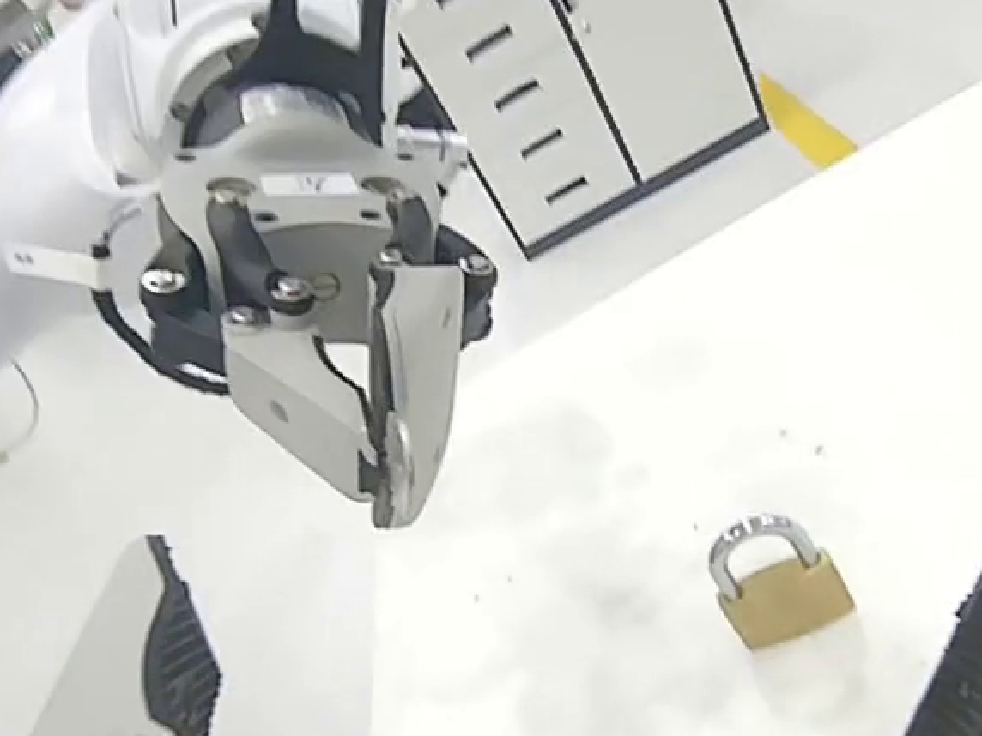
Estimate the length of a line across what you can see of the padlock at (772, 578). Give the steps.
Real size ≈ 4.3 cm
Endpoints: (720, 605), (825, 552)
Apparent size = sqrt((825 - 720)^2 + (605 - 552)^2) = 118 px
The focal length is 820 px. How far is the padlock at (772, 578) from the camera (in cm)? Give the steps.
Distance from the camera = focal length * real size / apparent size = 820 * 4.3 / 118 = 29.9 cm
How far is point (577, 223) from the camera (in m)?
2.274
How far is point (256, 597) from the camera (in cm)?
204.8
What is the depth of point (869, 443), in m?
0.362
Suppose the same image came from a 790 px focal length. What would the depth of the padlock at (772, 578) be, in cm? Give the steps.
Distance from the camera = focal length * real size / apparent size = 790 * 4.3 / 118 = 28.8 cm
